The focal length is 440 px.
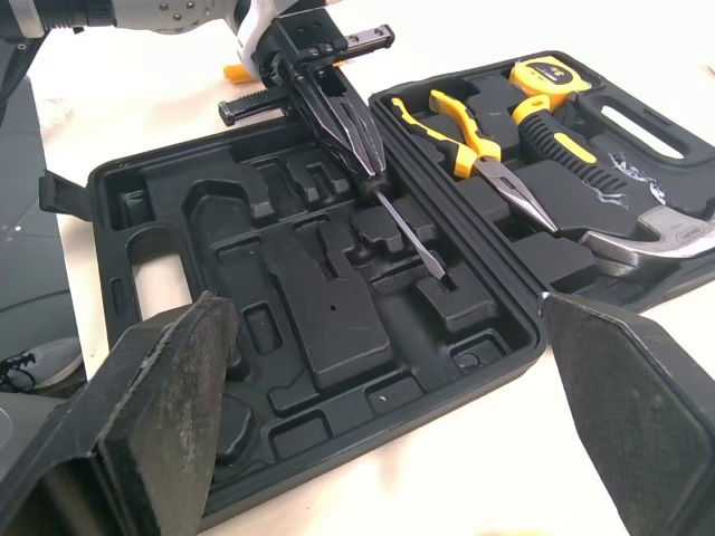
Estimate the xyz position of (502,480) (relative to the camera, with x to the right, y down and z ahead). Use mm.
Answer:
(65, 97, 199)

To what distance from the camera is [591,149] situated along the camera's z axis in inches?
12.07

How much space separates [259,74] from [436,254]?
178mm

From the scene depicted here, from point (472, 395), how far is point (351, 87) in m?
0.20

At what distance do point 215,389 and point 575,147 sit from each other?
302 mm

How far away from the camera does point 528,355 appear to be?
0.702 feet

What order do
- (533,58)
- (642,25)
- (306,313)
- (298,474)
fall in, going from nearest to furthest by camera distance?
(298,474) < (306,313) < (533,58) < (642,25)

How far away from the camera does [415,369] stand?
21.7 centimetres

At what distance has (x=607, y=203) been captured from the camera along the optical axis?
0.28 metres

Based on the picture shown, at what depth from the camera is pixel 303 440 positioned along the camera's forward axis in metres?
0.20

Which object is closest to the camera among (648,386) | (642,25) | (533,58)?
(648,386)

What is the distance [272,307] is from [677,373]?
0.20 metres

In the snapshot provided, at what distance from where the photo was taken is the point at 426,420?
0.673 feet

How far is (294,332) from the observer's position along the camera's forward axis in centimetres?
22.8

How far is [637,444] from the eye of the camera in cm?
6.7

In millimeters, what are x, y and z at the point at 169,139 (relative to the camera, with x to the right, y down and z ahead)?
(-156, -107, 358)

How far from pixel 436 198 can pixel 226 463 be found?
18.7 centimetres

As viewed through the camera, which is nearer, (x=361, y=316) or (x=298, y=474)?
(x=298, y=474)

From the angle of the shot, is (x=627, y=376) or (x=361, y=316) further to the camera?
(x=361, y=316)

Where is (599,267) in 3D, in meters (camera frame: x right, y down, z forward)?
(0.141, -0.001, 0.258)

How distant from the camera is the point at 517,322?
0.22 meters

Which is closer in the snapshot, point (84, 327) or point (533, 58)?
point (84, 327)

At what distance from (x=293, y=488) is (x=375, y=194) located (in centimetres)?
17.4
